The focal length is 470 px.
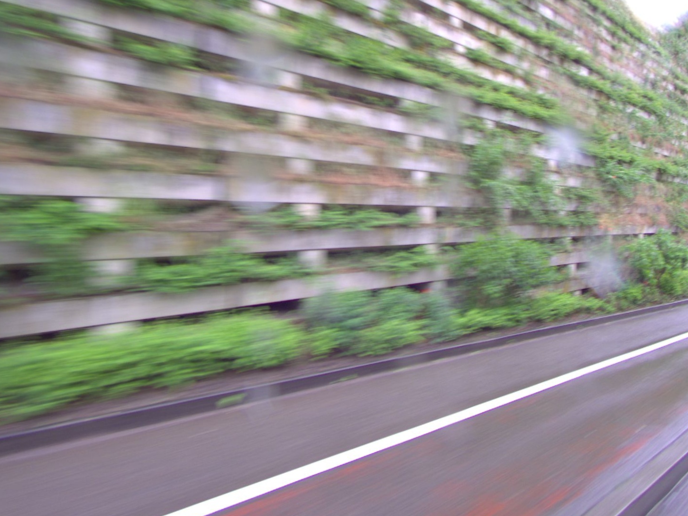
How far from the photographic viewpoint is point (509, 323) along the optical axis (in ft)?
23.5

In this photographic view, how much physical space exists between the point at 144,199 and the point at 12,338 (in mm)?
1658

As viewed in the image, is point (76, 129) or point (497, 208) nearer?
point (76, 129)

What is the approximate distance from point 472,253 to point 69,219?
17.1 ft

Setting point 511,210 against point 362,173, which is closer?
point 362,173

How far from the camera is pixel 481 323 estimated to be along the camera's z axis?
6627 mm

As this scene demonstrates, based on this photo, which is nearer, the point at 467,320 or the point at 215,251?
the point at 215,251

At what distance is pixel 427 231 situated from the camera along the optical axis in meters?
7.54

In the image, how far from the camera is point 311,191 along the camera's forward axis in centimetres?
631

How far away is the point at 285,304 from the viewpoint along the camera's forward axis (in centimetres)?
624

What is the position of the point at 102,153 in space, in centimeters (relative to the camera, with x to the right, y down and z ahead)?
(-237, -99, 478)

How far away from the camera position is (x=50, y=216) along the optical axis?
4.43m

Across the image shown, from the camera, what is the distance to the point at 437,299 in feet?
21.6

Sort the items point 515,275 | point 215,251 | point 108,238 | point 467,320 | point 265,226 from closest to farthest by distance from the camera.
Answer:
point 108,238, point 215,251, point 265,226, point 467,320, point 515,275

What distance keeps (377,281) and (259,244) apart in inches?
73.4

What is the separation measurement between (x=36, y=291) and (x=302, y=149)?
3.39 m

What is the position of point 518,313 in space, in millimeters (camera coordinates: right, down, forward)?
(2784, 844, 7338)

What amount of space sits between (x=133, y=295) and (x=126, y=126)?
1.69 m

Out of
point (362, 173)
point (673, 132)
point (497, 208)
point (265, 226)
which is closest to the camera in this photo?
point (265, 226)

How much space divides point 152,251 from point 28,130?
1518 millimetres

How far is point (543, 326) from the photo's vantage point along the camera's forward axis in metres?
7.35

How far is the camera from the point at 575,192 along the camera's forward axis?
10.9 meters

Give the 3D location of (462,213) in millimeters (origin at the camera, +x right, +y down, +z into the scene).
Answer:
(2139, -765, 8351)
